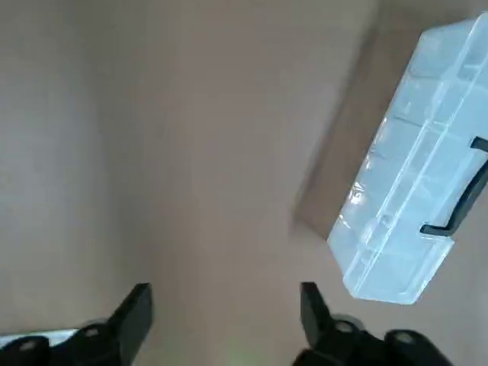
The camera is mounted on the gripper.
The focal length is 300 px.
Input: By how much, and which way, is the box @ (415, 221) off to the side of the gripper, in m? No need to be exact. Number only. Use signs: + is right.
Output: 0.24
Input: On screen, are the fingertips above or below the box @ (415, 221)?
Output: below
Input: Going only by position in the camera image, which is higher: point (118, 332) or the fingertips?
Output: the fingertips
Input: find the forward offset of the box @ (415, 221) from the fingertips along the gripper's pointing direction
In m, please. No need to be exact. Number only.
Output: 0.24
